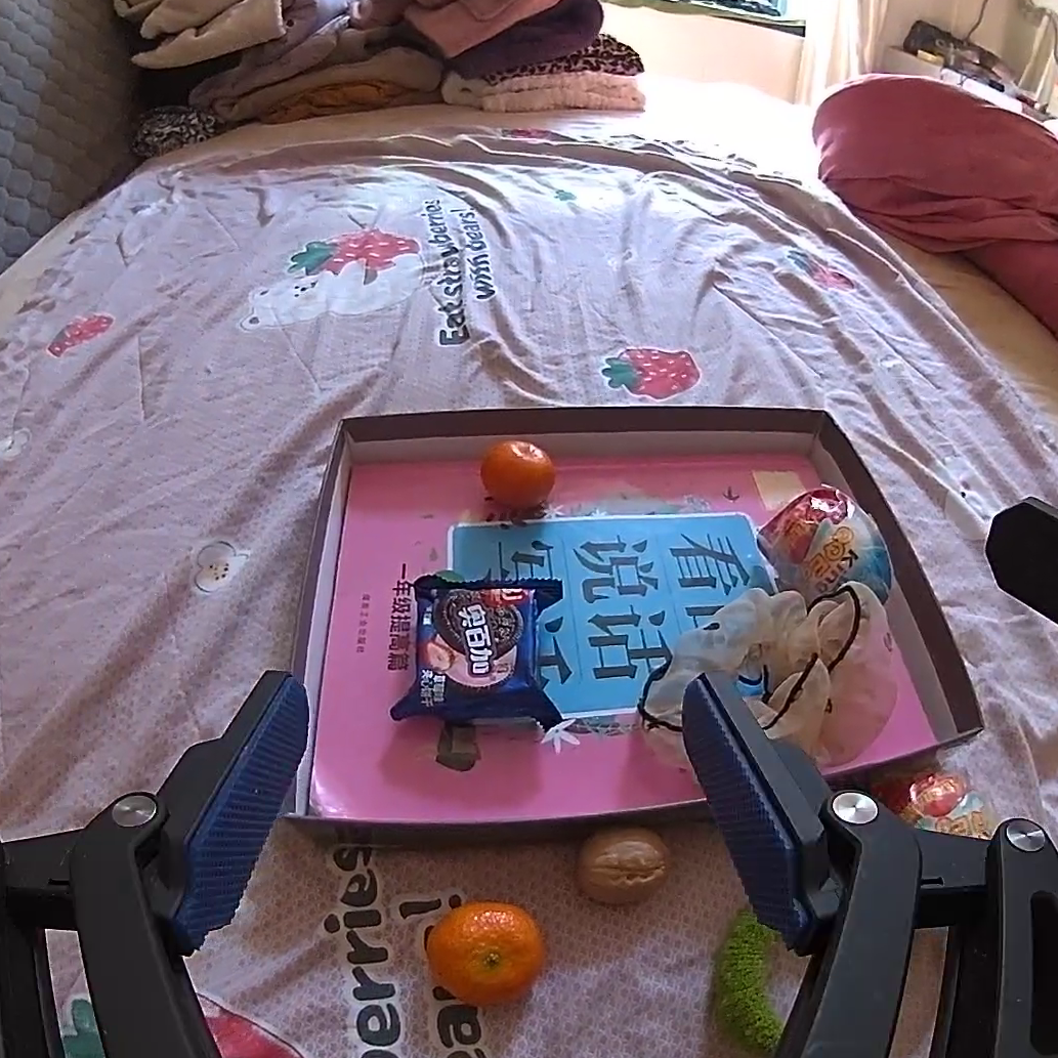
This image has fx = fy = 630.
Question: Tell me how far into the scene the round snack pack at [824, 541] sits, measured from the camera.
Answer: About 264 mm.

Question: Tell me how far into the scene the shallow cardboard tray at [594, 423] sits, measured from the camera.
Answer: About 361 mm.

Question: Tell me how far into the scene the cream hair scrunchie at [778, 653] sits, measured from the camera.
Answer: About 240 mm.

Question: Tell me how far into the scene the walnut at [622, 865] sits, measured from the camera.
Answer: About 194 mm.

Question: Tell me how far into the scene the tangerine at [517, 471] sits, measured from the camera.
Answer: About 324 mm.

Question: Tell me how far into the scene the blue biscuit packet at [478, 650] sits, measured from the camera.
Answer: About 255 mm.

